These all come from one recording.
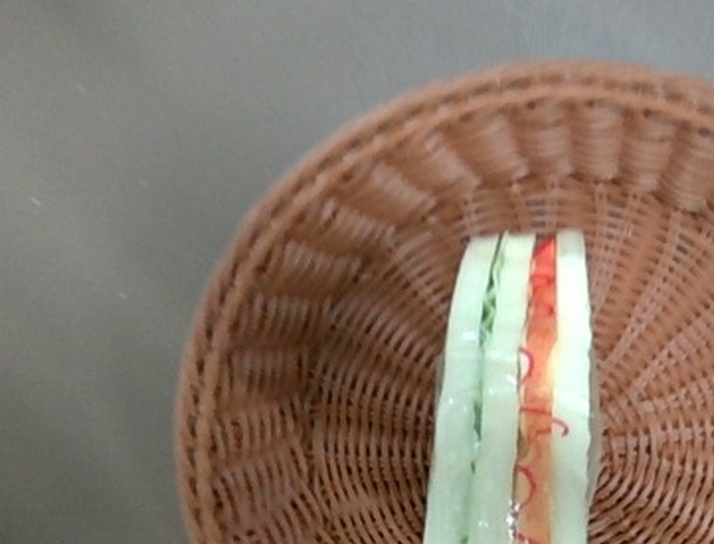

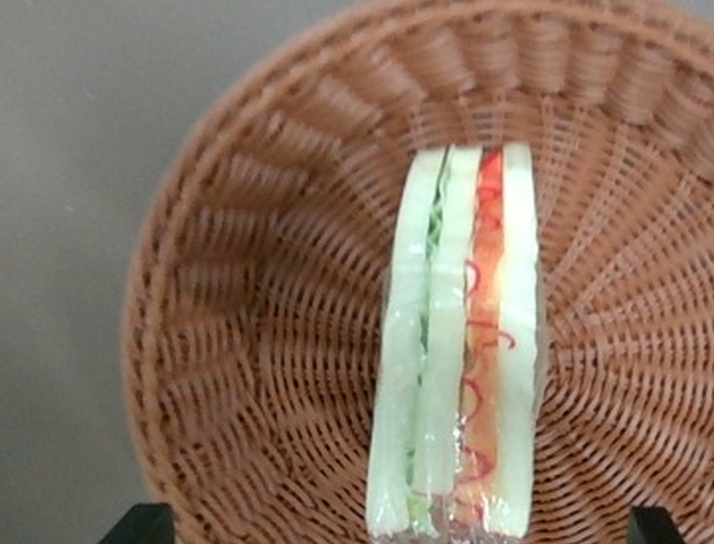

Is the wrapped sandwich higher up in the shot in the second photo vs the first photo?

Yes.

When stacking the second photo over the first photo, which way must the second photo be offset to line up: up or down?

Down.

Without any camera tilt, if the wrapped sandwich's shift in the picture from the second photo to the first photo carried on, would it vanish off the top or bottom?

Bottom.

